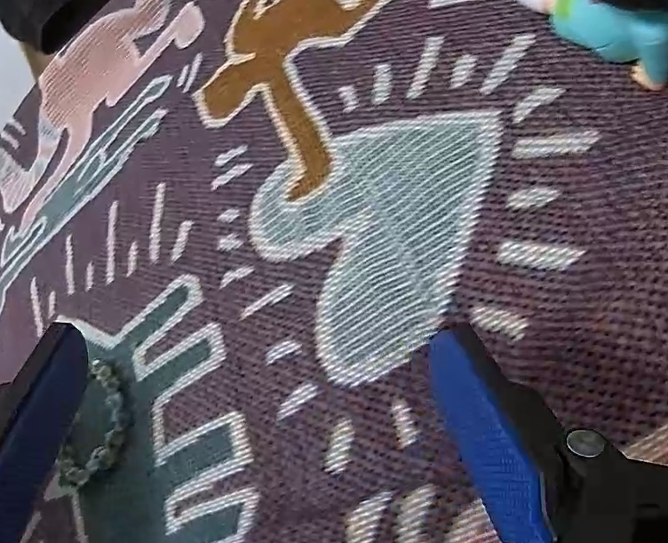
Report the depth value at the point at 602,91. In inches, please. 6.5 in
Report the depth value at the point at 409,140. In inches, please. 8.1 in
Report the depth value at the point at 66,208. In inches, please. 14.3 in
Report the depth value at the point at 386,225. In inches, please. 7.8 in
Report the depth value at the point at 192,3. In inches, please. 15.0 in
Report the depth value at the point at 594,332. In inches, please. 5.5 in
